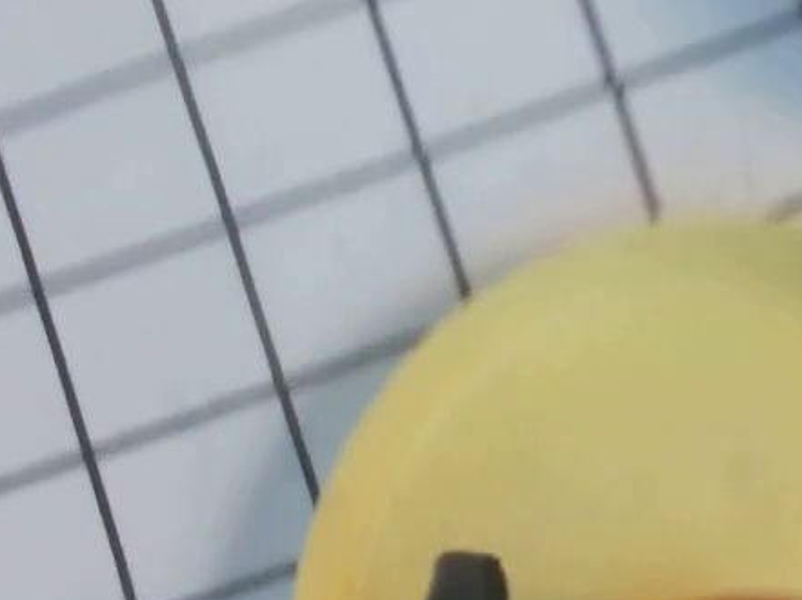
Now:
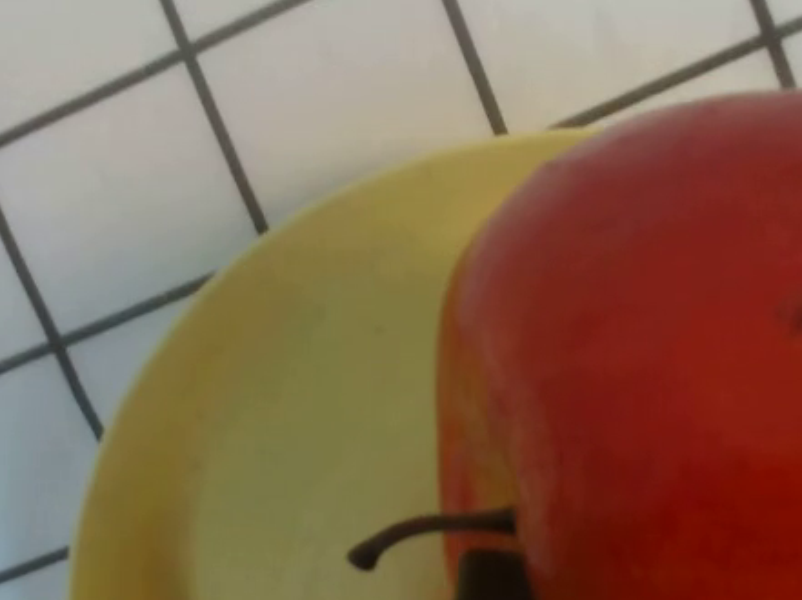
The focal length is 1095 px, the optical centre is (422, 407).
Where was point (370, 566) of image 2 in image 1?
hidden
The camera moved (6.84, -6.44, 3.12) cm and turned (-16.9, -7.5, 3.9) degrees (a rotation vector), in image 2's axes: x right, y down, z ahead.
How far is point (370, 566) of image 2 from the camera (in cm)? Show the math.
Same point in image 1: hidden, so can't triangulate
Estimated depth ≈ 21.1 cm
